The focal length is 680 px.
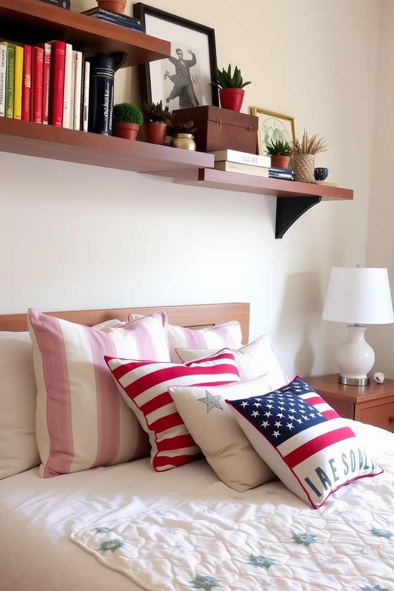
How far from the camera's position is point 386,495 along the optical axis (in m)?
1.74

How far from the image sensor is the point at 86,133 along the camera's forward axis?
1.90 metres

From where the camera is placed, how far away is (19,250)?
6.99 ft

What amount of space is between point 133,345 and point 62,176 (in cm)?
63

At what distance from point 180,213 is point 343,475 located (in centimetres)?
127

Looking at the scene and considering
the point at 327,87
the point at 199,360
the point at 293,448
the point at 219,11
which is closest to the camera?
the point at 293,448

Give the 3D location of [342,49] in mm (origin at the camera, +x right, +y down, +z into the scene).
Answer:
(705, -1195, 3337)

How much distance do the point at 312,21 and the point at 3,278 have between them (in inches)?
77.3

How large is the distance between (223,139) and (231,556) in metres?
1.52

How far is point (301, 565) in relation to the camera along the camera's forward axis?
4.35ft

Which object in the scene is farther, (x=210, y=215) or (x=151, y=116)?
(x=210, y=215)

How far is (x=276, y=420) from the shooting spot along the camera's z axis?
1742mm

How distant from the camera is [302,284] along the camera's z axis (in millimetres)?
3271

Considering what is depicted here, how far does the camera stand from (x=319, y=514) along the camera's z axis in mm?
1590

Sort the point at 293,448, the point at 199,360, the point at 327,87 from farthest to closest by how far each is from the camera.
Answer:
the point at 327,87, the point at 199,360, the point at 293,448

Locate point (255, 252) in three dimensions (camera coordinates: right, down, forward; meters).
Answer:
(0.26, -0.19, 3.00)

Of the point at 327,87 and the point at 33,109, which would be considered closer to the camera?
the point at 33,109

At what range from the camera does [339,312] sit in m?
3.05

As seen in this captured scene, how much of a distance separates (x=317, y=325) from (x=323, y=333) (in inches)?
2.6

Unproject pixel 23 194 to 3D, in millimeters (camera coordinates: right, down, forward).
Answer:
(-542, -316, 2127)

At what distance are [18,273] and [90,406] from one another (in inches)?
21.6

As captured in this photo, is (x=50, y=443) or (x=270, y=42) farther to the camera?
(x=270, y=42)

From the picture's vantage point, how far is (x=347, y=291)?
9.99 feet
